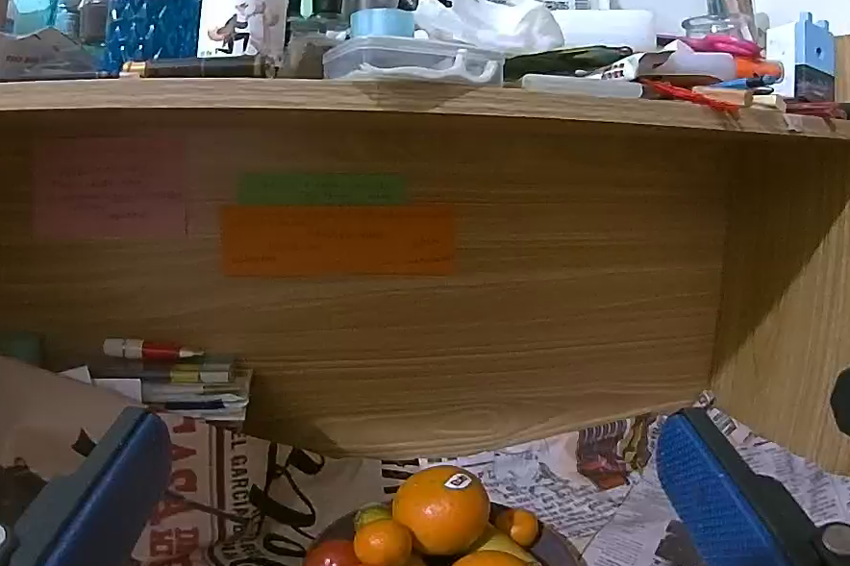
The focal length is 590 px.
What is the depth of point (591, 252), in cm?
56.2
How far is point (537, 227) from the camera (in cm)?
54.7
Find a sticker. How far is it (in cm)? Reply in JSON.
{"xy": [278, 242], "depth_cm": 49.8}
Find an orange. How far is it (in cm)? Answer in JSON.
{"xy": [438, 503], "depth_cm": 36.1}
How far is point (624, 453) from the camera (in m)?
0.585
